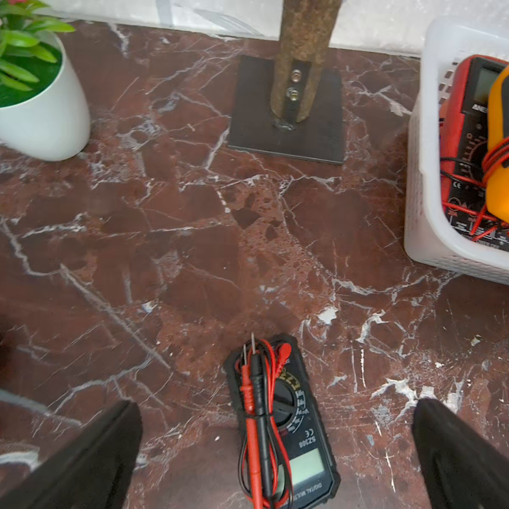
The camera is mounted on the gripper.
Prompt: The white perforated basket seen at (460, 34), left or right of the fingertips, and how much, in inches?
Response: 7.9 in right.

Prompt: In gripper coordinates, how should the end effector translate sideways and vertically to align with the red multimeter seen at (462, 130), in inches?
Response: 6.9 in right; 2.5 in up.

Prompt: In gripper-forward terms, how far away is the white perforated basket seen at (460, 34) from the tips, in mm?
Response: 312 mm.

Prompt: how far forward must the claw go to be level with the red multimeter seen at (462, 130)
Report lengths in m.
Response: 0.224 m.

